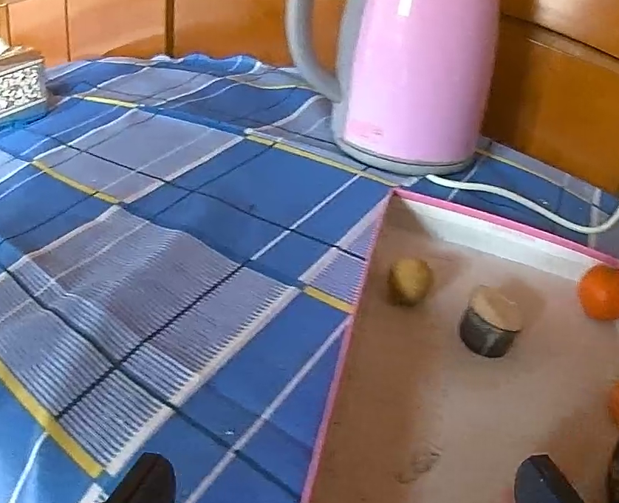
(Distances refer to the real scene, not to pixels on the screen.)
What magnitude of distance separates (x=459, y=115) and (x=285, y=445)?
0.317 metres

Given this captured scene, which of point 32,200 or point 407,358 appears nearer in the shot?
point 407,358

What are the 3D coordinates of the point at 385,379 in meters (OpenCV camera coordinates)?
(0.037, 0.062, 0.212)

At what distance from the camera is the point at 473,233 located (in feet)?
1.008

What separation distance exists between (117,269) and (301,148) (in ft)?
0.723

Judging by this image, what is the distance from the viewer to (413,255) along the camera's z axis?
29.6cm

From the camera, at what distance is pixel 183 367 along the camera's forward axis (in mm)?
211

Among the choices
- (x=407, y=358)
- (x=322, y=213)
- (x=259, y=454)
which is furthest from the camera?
(x=322, y=213)

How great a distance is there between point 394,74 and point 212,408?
0.297 metres

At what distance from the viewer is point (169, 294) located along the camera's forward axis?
25.5cm

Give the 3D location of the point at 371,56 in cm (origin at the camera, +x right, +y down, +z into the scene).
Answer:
(4.9, -16.6, 35.7)

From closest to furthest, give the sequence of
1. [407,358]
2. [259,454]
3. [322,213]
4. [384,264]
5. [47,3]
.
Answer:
[259,454] < [407,358] < [384,264] < [322,213] < [47,3]

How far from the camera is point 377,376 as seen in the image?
0.213 meters

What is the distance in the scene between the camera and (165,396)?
196mm

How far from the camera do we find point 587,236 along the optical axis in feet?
1.190

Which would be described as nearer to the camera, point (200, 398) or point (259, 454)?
point (259, 454)

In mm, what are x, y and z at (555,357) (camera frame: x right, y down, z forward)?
(144, 58, 233)

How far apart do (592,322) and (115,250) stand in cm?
32.6

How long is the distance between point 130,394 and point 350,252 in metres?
0.166

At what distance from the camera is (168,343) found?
22.4cm

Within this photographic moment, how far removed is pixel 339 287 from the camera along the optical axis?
27.1 centimetres

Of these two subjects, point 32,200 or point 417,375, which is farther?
point 32,200

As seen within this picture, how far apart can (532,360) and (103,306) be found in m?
0.248
